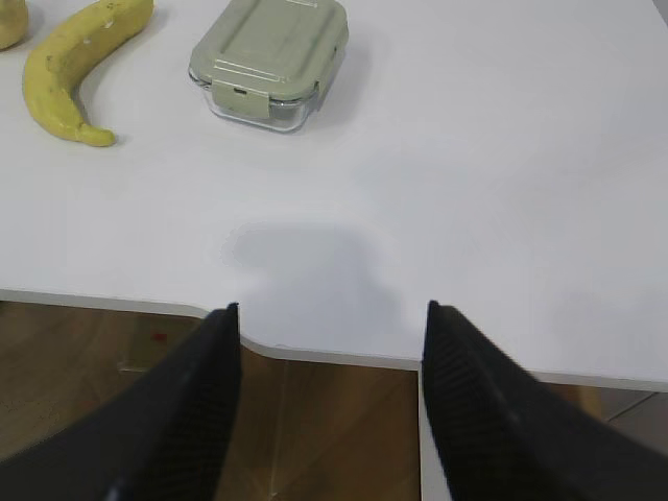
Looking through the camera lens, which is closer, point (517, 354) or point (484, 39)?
point (517, 354)

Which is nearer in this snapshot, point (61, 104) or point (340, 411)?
point (61, 104)

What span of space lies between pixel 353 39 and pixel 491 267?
281mm

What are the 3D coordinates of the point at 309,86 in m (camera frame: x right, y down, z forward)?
(-0.020, -0.109, 0.385)

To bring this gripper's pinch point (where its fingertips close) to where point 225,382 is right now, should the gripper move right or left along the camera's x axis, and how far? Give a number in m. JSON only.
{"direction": "left", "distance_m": 0.021}

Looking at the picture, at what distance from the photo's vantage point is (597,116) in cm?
46.9

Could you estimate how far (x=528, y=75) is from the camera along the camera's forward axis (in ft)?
1.63

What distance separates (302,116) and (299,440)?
777 millimetres

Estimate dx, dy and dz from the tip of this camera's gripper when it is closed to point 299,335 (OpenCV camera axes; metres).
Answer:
(-0.023, 0.041, 0.205)

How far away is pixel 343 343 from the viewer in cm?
32.5

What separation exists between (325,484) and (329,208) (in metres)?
0.76

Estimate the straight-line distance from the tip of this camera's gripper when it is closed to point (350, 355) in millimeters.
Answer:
207

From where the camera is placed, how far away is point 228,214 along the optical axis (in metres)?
0.38

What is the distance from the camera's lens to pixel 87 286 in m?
0.34

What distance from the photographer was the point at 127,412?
7.6 cm

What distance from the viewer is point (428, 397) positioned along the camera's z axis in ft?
0.38

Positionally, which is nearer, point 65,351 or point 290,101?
point 290,101

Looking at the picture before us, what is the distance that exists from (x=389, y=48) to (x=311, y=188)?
200 mm

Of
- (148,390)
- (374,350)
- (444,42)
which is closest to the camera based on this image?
(148,390)

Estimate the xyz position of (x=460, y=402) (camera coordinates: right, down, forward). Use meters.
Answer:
(0.023, 0.031, 0.094)

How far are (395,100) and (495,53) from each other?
13.2cm

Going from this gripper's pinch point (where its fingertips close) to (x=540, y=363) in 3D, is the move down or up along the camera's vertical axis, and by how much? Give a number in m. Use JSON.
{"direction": "down", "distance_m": 0.058}

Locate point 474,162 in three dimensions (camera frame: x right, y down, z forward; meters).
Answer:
(0.114, -0.057, 0.425)

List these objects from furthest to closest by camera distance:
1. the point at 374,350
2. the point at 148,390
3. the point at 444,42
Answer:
the point at 444,42, the point at 374,350, the point at 148,390

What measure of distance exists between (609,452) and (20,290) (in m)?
0.36

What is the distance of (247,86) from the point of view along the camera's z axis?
1.245 ft

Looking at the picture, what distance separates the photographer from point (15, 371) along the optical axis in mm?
1096
